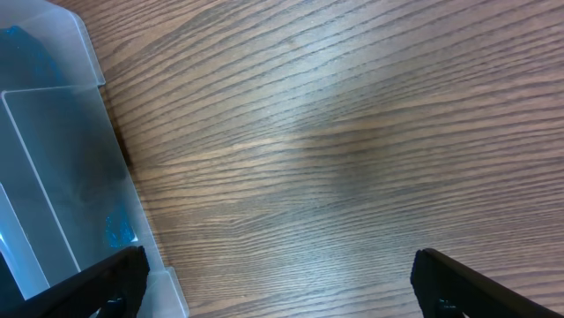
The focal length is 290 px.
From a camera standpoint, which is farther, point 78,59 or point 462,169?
point 78,59

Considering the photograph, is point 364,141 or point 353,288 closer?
point 364,141

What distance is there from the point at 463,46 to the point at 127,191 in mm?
331

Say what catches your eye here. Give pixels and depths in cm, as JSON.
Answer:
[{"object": "container", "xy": [53, 177], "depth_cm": 22.5}]

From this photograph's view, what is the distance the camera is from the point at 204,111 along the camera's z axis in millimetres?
267

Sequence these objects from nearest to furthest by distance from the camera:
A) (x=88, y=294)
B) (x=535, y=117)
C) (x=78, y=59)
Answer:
(x=88, y=294) → (x=535, y=117) → (x=78, y=59)

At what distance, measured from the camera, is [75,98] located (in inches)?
10.26

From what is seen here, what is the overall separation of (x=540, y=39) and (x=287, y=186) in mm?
222

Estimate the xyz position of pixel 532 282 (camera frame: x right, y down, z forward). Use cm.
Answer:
(22.1, 10.8, 24.7)

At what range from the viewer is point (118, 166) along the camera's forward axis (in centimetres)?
29.0

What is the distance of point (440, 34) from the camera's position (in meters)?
0.216

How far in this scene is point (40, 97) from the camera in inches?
9.04

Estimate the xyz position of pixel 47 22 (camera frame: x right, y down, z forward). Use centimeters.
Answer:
(-21.1, -12.3, 25.8)

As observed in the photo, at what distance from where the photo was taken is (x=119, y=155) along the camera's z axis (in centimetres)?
29.3

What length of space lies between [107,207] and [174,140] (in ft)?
0.297

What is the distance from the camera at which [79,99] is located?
265mm

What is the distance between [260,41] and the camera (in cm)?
24.2

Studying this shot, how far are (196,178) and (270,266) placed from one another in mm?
117
